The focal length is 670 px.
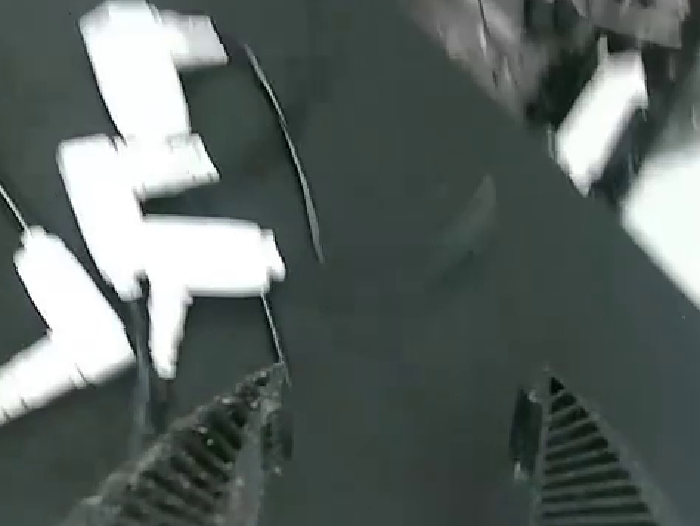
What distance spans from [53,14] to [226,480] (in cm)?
26.9

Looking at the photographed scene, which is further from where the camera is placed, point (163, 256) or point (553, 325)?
point (553, 325)

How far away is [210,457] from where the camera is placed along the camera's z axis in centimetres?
10.1

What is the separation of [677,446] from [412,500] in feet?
0.557

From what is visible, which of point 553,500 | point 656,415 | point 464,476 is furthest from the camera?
point 656,415

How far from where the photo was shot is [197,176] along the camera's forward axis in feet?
1.008

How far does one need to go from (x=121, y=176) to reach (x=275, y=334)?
97 mm

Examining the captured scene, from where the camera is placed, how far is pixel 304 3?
344mm

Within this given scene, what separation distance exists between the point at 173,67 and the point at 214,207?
66mm

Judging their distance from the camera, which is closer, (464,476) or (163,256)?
(163,256)

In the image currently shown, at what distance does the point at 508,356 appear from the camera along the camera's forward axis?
13.93 inches

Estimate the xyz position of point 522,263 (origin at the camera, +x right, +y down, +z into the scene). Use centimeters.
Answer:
(9.4, 0.0, 36.7)

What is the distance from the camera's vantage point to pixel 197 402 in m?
0.291

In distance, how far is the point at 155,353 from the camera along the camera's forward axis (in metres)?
0.285

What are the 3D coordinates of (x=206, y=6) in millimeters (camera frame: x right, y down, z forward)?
(-69, -122, 324)

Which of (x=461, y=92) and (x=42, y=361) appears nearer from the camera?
(x=42, y=361)

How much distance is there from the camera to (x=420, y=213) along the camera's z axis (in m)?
0.349

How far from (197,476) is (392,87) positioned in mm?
289

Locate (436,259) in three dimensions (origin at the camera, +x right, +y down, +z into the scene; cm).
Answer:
(4.5, -0.2, 34.8)

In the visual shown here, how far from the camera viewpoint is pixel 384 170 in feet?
1.132

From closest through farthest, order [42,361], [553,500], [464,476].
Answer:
[553,500]
[42,361]
[464,476]

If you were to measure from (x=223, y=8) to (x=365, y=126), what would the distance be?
8.8 centimetres

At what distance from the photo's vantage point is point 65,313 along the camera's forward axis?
275mm
